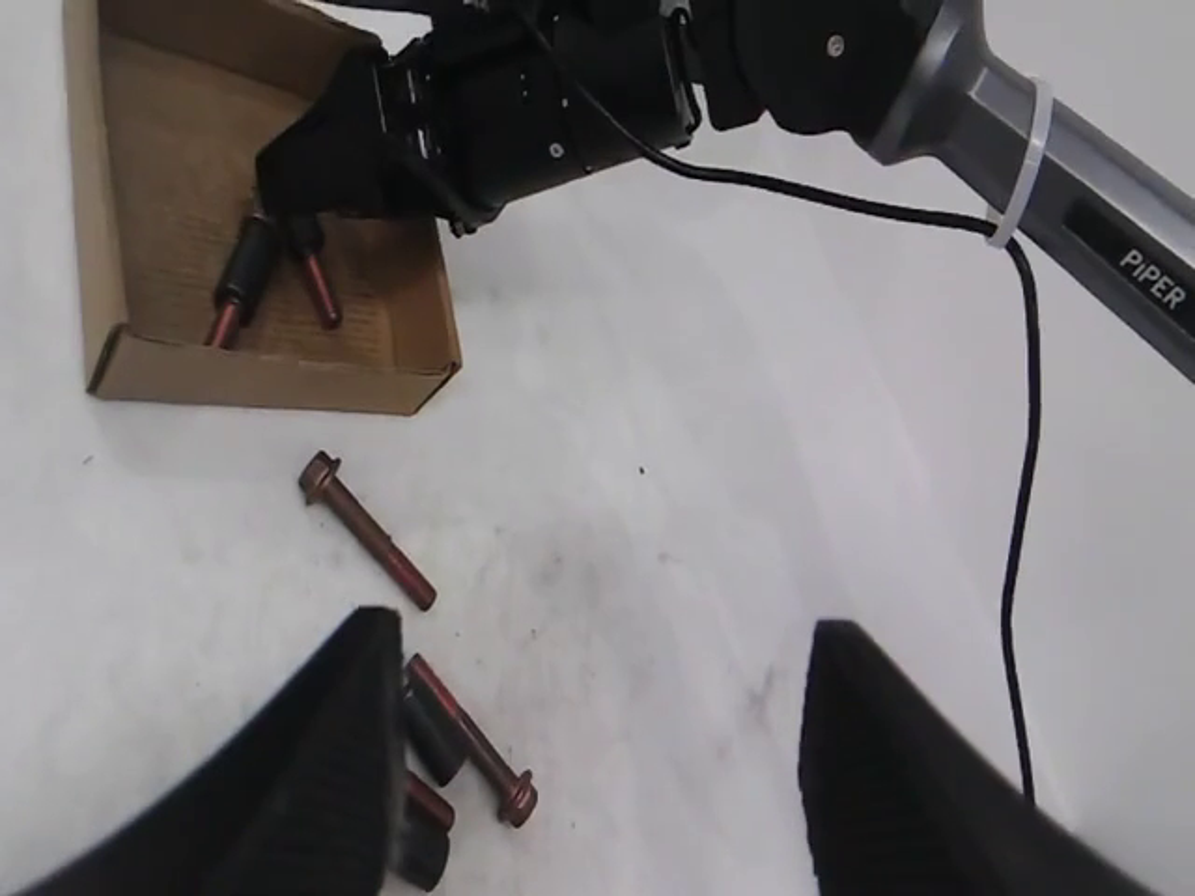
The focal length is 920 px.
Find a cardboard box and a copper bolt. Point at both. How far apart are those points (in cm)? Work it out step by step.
Cardboard box: pixel (180, 84), depth ≈ 38.2 cm
Copper bolt: pixel (322, 484), depth ≈ 32.2 cm
Difference in the image plane ≈ 17.6 cm
Depth difference = 38.2 − 32.2 = 6.0 cm
Straight-line distance = √(difference in the image plane² + depth difference²) = √(17.6² + 6.0²) = 18.6 cm
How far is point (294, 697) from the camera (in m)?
0.094
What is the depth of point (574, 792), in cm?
34.9
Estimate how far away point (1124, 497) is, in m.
0.535
